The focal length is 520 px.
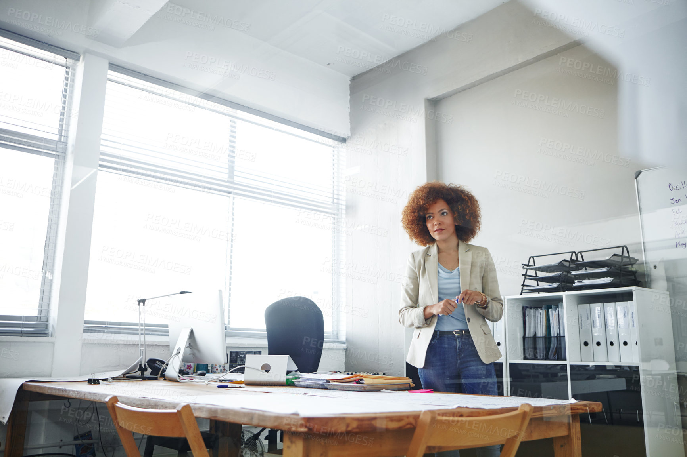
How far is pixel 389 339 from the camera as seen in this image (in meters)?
4.19

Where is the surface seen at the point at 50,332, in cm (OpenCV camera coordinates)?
(-171, 61, 301)

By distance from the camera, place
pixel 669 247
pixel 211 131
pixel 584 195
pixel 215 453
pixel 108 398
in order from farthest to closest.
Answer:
pixel 211 131
pixel 584 195
pixel 669 247
pixel 215 453
pixel 108 398

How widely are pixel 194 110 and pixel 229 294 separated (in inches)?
56.7

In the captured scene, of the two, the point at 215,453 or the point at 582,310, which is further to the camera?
the point at 582,310

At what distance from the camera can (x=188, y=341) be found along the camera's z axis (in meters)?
2.39

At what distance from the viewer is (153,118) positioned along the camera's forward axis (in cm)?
373

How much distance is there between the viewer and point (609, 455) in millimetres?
2670

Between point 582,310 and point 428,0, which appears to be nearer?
point 582,310

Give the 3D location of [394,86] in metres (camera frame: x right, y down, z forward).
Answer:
(0.45, -1.25, 4.54)

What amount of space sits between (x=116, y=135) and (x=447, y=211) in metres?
2.37

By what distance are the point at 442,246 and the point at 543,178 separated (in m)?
1.52

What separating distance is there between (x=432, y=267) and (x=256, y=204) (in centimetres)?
230

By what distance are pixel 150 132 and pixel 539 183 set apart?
275 centimetres

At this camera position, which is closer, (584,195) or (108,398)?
(108,398)

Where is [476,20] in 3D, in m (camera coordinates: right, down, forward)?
(1.02, -1.60, 3.95)

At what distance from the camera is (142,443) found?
9.99 ft

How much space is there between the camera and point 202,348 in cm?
232

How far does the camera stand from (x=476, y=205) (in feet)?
8.87

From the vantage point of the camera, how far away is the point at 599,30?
10.8 ft

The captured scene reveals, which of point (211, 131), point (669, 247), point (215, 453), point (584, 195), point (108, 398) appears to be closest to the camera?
point (108, 398)

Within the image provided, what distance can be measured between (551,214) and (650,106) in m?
0.85

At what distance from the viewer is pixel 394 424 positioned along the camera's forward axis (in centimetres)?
101
